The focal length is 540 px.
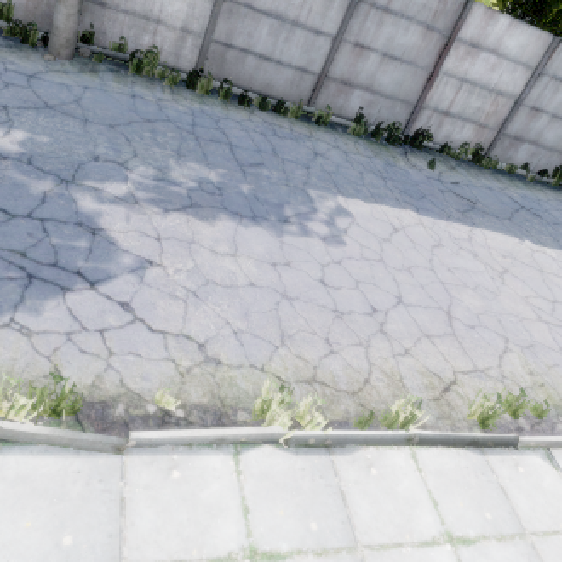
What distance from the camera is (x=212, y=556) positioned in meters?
4.51

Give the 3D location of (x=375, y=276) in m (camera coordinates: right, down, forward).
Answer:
(1.48, -0.10, 8.46)

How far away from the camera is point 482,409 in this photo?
6.71 m

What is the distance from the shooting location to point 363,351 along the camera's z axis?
23.0ft

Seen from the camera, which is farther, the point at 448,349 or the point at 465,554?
the point at 448,349

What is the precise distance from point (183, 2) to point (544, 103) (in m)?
10.2

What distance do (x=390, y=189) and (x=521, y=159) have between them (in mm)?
6952

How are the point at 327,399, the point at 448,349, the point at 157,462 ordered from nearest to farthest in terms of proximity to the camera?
the point at 157,462, the point at 327,399, the point at 448,349

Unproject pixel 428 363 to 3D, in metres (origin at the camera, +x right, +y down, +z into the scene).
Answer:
(1.96, 1.05, 7.30)

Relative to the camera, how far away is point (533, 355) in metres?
8.40

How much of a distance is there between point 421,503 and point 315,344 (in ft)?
6.80

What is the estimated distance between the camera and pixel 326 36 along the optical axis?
39.9ft

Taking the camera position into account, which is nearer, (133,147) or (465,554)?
(465,554)

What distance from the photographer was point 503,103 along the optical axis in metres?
14.4

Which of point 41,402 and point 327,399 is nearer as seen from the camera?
point 41,402

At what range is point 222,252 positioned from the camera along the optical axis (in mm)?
7499

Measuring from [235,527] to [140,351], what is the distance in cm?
195

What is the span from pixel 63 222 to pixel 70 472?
130 inches

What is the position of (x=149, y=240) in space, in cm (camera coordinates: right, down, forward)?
(-170, -55, 712)

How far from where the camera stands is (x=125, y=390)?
210 inches

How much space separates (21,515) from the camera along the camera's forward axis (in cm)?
424

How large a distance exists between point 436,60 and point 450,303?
7.64 metres

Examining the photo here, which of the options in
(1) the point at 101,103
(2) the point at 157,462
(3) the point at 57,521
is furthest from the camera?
(1) the point at 101,103
